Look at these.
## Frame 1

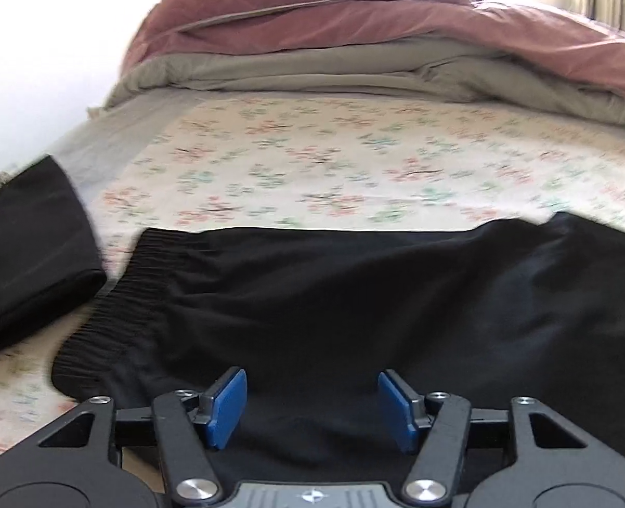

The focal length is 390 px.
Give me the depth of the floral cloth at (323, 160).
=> about 0.390 metres
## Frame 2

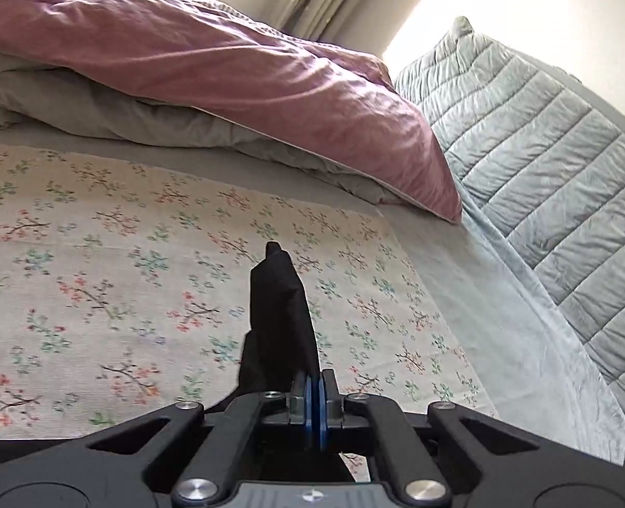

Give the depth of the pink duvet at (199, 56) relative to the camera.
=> about 0.497 metres
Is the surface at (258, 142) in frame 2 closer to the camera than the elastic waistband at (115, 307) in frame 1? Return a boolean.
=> false
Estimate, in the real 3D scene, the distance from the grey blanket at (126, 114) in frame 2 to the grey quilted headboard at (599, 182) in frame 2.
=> about 1.185 metres
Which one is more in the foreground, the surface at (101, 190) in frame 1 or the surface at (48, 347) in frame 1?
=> the surface at (48, 347) in frame 1
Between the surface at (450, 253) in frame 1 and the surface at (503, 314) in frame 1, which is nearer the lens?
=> the surface at (503, 314) in frame 1
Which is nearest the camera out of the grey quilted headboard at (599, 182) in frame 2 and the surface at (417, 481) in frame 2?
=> the surface at (417, 481) in frame 2
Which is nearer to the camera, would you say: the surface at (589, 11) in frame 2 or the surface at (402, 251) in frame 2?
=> the surface at (402, 251) in frame 2
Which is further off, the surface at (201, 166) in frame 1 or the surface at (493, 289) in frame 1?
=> the surface at (201, 166) in frame 1
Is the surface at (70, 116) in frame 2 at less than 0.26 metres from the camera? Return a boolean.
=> false
